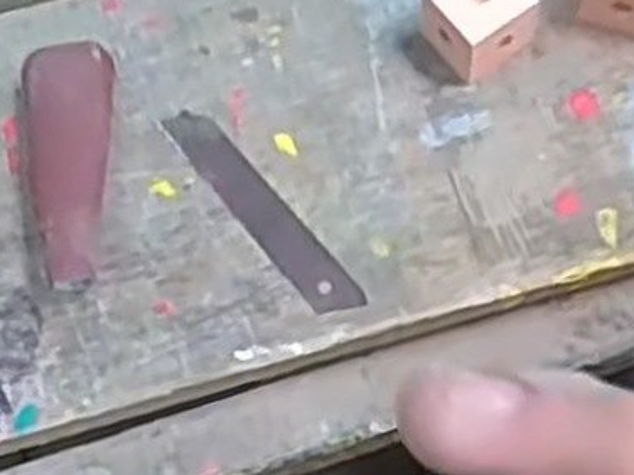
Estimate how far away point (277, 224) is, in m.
0.461
